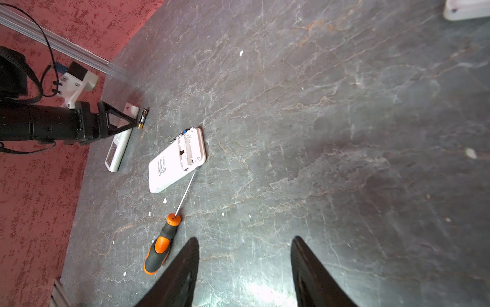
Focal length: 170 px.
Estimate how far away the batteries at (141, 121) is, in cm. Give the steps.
Real size: about 4.6 cm
Endpoints: (139, 129), (146, 108)
Size in pixels = sqrt((146 - 139)^2 + (129 - 108)^2) = 22 px
Distance from the camera = focal length * real size / size in pixels = 170 * 4.6 / 22 = 35.5 cm
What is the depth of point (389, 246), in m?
0.12
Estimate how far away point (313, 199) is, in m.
0.15
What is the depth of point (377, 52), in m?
0.14
